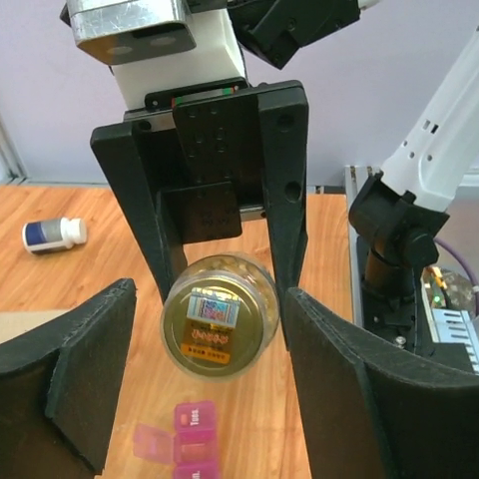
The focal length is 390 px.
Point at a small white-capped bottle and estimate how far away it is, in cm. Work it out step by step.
Pixel: (61, 234)
Edges: (23, 240), (86, 230)
Span in pixels = sqrt((86 - 23)^2 + (240 - 230)^2) = 64 px
Real span ≈ 9.5 cm
Distance = focal length * real span / span in pixels = 390 * 9.5 / 64 = 57.9 cm
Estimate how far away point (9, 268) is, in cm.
60.8
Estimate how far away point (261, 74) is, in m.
0.66
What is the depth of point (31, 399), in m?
0.06
